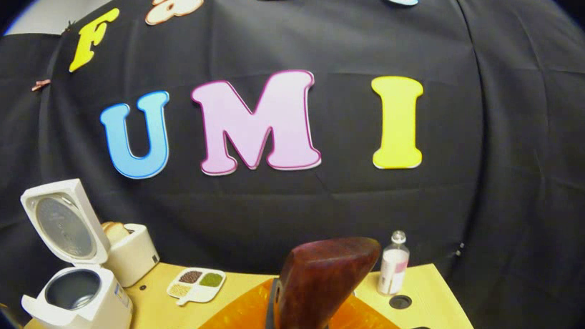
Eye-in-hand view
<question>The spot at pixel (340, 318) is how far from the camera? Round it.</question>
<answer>8 centimeters</answer>
